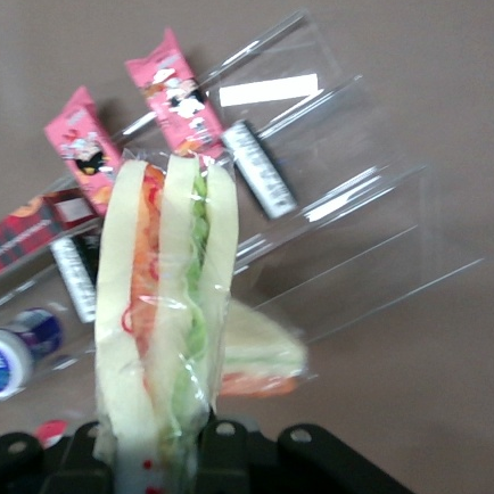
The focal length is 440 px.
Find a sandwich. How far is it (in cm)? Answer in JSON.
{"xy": [171, 224], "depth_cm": 15.0}
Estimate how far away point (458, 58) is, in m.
0.403
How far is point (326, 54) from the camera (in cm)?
42.5
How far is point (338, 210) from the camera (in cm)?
44.7
